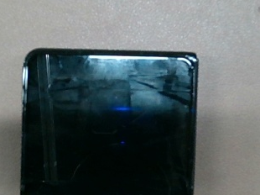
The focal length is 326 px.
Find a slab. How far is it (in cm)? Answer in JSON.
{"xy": [107, 143], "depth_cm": 12.5}
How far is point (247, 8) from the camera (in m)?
0.135
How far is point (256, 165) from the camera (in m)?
0.138
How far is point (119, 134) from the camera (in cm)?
12.5
